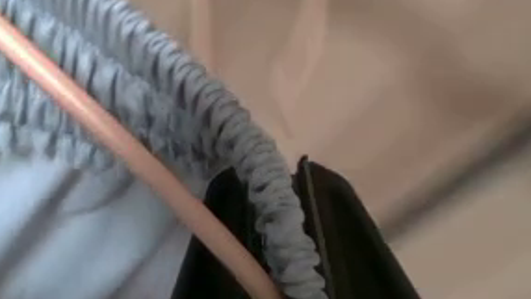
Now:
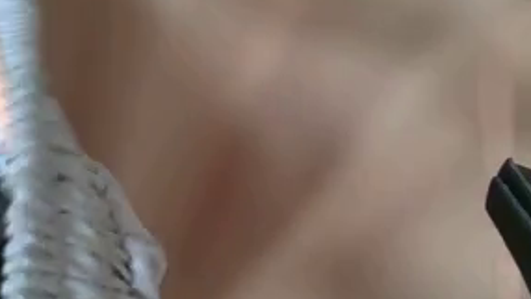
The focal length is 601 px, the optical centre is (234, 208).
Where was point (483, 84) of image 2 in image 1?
out of view
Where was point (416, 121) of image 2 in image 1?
out of view
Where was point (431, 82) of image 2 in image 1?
out of view
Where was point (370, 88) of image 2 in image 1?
out of view
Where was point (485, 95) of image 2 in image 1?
out of view
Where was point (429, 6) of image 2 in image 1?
out of view
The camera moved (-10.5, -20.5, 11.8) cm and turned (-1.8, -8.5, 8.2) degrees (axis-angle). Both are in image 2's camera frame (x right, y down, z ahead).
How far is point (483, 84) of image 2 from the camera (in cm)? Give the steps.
Same point in image 1: out of view, so can't triangulate
Estimated depth: about 39.9 cm
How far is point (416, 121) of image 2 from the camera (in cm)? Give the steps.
Same point in image 1: out of view, so can't triangulate
Estimated depth: about 43.6 cm
